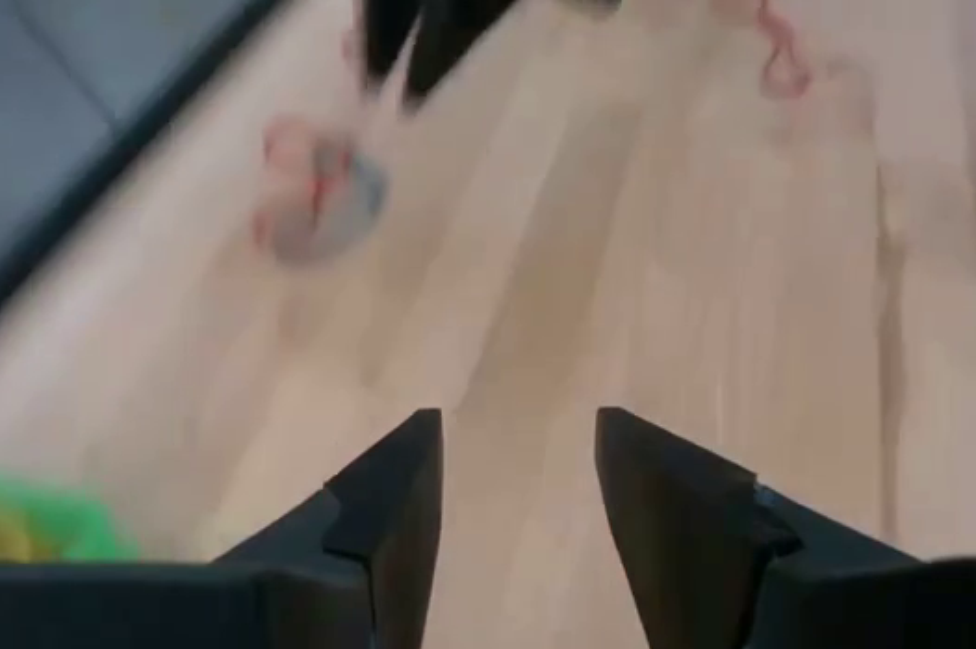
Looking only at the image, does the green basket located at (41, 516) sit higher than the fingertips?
no
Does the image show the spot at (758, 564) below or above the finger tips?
below
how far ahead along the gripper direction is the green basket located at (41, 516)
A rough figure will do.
10 cm
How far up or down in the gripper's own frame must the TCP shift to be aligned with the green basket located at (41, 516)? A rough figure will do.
9 cm down
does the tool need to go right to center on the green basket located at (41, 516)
no
